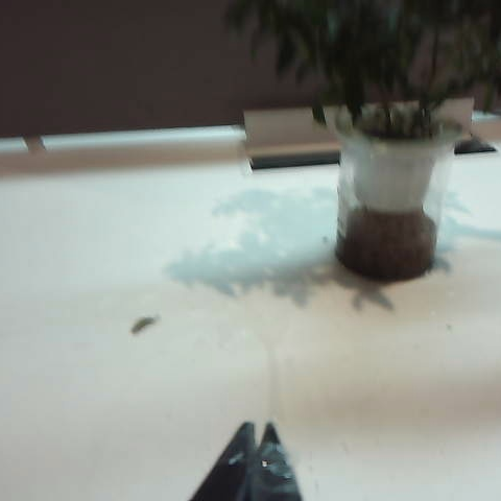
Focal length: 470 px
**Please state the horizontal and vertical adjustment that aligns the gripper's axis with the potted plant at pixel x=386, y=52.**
Right by 60mm; up by 43mm.

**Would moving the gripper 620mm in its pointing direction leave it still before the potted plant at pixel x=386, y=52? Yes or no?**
No.

